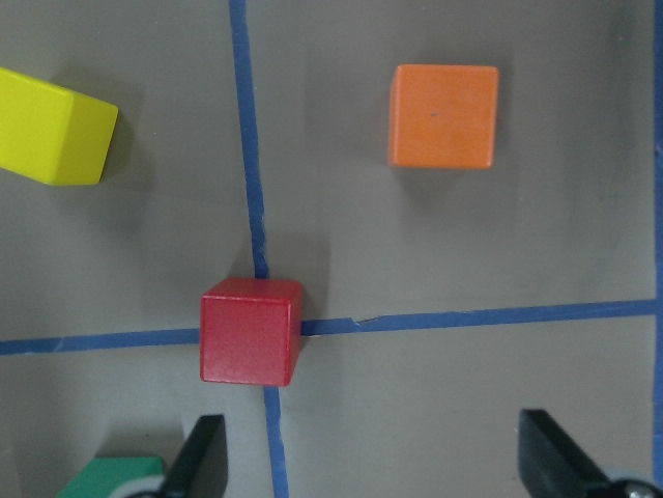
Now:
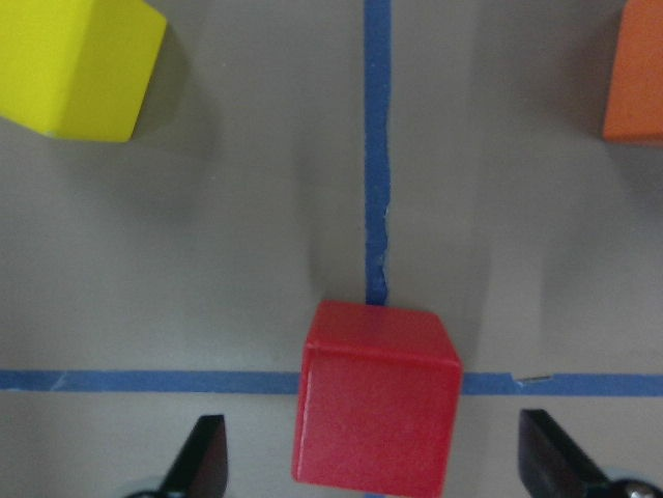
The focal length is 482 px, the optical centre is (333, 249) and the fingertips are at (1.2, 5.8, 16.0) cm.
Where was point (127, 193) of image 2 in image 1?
[99, 216]
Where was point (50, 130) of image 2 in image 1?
[49, 181]
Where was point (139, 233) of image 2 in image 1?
[107, 242]
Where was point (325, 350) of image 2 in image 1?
[213, 298]
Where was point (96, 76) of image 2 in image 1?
[75, 148]
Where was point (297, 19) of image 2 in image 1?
[198, 104]
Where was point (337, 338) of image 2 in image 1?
[221, 292]
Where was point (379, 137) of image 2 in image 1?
[254, 172]
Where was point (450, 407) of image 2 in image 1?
[289, 326]
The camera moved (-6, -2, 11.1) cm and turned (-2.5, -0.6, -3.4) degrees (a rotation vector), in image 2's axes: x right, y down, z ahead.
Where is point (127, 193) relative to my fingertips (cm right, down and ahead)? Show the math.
Same point in image 1: (99, 216)
Lens distortion: small
Corrected for the turn = (99, 216) rotated by (2.5, 0.6, 3.4) degrees = (107, 181)
Shift in x = 107 - 127 = -20 px
Pixels from centre = 107 - 333 = -226 px
Depth = (focal length * move right - pixels from centre * move ahead) / shift = (482 * (-6) - (-226) * 11.1) / (-20) = (-2892 - (-2508.6)) / (-20) = -383.4 / (-20) = 19.2 cm
Right of the camera = (x - centre x) * depth / focal length = (127 - 333) * 19.2 / 482 = -8.2 cm
Down from the camera = (y - centre y) * depth / focal length = (193 - 249) * 19.2 / 482 = -2.2 cm
From the fingertips = (right, down, depth) - fingertips = (-8.2, -2.2, 19.2) - (1.2, 5.8, 16.0) = (-9.4, -8.0, 3.2) cm
Is that point where the fingertips would close? no
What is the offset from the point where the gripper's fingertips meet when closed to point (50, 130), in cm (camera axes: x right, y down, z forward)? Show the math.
Same point in image 1: (49, 181)
Lens distortion: small, but the parallax is too slight for a reliable depth
Depth by eye: about 14.2 cm
Right of the camera = (x - centre x) * depth / focal length = (50 - 333) * 14.2 / 482 = -8.3 cm
Down from the camera = (y - centre y) * depth / focal length = (130 - 249) * 14.2 / 482 = -3.5 cm
From the fingertips = (right, down, depth) - fingertips = (-8.3, -3.5, 14.2) - (1.2, 5.8, 16.0) = (-9.5, -9.3, -1.8) cm
Is that point where the fingertips would close? no
